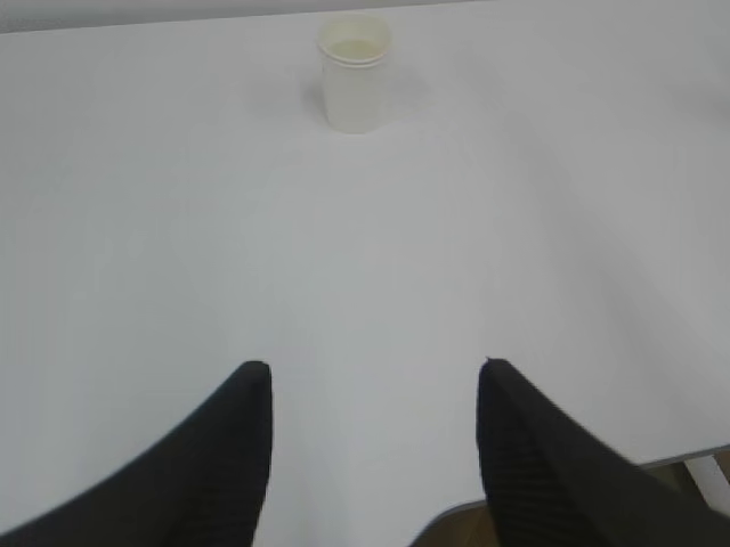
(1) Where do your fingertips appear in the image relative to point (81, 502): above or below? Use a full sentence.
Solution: The fingertips appear above point (81, 502) in the image.
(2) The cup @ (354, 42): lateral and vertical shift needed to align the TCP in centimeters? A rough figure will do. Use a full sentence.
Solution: Pointing the fingers straight at the cup @ (354, 42) calls for a shift of 1 centimeter left and 7 centimeters up.
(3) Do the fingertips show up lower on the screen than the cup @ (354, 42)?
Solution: Yes.
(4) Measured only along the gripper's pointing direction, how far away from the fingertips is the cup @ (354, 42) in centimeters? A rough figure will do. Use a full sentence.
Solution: The gripper's remaining advance to be level with the cup @ (354, 42) is 44 centimeters.
